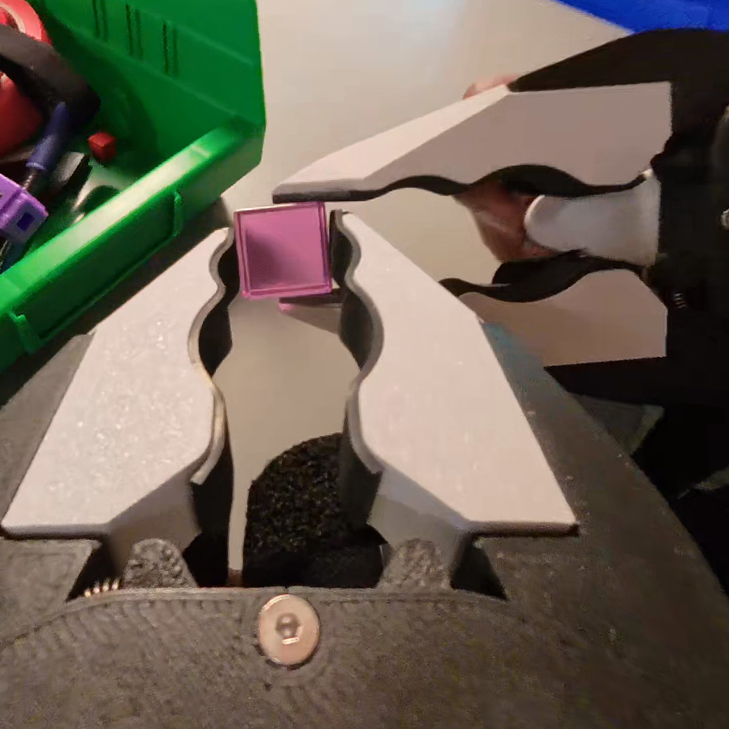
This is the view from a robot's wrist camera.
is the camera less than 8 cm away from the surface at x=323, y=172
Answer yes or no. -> No
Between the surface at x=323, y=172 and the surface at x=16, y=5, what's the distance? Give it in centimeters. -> ~22.4 cm
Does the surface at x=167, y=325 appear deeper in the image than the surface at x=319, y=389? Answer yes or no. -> No
